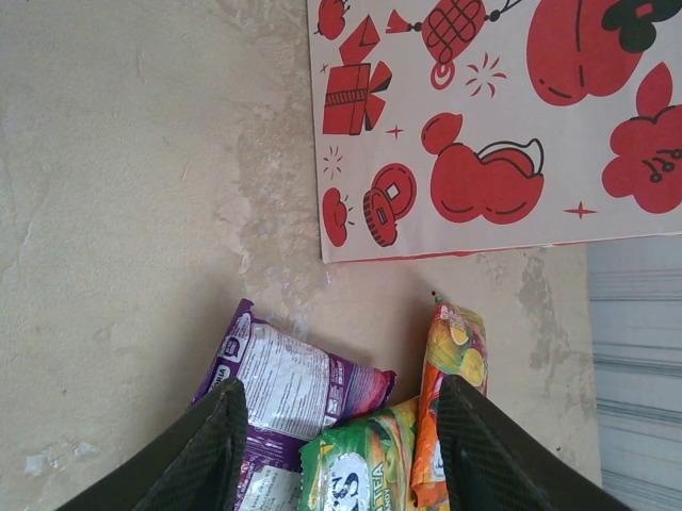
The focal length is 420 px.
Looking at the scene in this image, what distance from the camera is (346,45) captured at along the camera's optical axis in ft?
0.930

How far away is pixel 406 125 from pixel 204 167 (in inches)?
4.94

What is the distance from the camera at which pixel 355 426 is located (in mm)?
270

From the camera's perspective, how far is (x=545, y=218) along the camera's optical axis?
0.190 m

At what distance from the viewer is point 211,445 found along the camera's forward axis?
76mm

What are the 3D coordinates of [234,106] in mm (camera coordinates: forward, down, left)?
(272, -96, 67)

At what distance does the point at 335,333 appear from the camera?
312 mm

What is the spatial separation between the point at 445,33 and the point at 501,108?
0.058m

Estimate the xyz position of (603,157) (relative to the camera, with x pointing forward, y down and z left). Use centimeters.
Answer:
(17.2, -4.0, -11.2)

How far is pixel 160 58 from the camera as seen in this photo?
0.795 ft

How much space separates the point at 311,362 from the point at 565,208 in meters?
0.166

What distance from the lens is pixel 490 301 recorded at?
0.461 meters

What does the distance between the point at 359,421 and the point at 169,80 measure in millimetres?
246

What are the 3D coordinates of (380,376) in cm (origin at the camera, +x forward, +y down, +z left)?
(30.6, 9.1, -3.3)

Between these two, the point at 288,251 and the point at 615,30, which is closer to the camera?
the point at 615,30

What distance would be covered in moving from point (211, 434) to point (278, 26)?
301 mm

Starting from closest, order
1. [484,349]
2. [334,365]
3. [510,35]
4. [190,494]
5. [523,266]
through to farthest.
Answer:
[190,494] → [510,35] → [334,365] → [484,349] → [523,266]

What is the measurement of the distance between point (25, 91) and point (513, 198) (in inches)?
9.51

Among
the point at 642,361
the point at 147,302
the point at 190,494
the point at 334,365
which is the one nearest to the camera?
the point at 190,494

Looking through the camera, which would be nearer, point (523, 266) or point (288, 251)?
point (288, 251)

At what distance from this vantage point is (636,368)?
663 millimetres

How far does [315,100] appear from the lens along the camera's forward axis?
0.310 metres

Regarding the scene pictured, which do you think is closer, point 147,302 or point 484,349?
point 147,302
